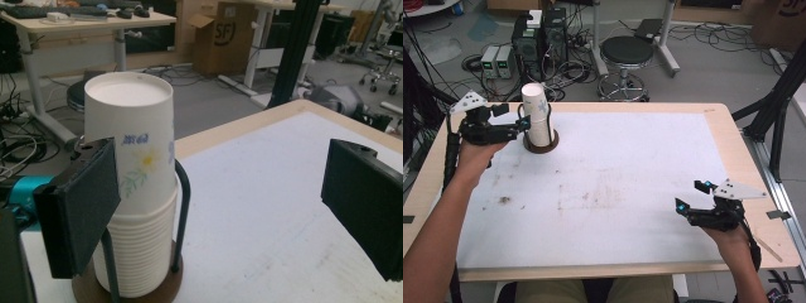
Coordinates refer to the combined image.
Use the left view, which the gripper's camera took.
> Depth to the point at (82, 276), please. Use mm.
Its depth is about 255 mm.
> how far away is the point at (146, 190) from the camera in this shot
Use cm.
It's about 17.8 cm away.
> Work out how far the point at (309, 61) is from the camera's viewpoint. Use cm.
Around 265.9 cm.
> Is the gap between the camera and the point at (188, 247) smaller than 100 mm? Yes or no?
no
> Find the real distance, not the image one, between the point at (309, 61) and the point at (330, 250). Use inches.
My estimate is 105.6 in.
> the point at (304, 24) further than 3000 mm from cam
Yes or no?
no
